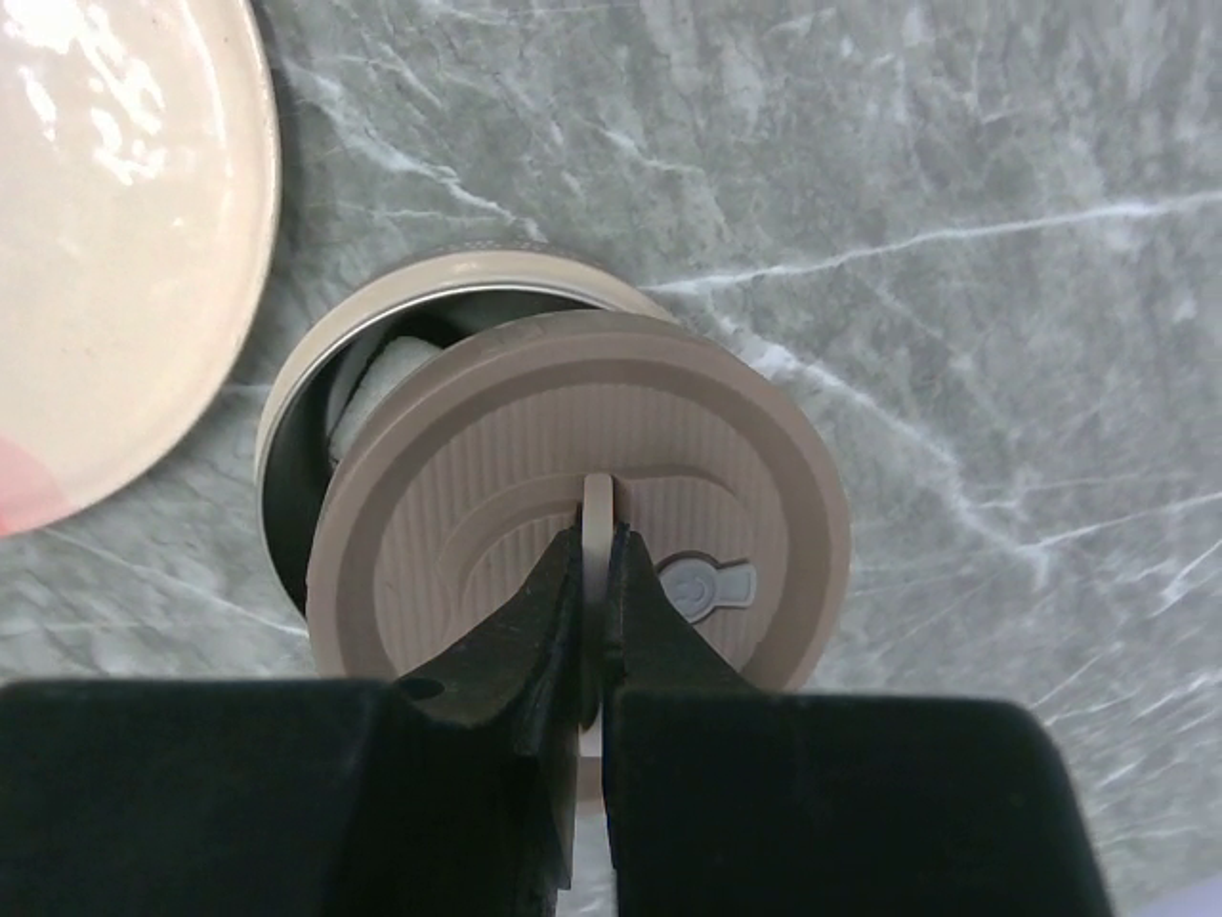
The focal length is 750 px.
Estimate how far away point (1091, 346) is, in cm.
24.6
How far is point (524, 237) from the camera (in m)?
0.203
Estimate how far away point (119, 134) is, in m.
0.171
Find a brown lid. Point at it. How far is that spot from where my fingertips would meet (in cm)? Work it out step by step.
Where the fingertips would meet: pixel (598, 547), depth ≈ 14.9 cm
Brown lid: pixel (455, 486), depth ≈ 14.7 cm
Ahead = object depth - fingertip depth = 14.7 - 14.9 = -0.2 cm
Right of the fingertips ≈ -2.8 cm
Down from the fingertips ≈ -1.2 cm
Distance = √(ahead² + right² + down²) = √((-0.2)² + (-2.8)² + (-1.2)²) = 3.1 cm
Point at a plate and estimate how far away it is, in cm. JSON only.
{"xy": [138, 106], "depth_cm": 16.9}
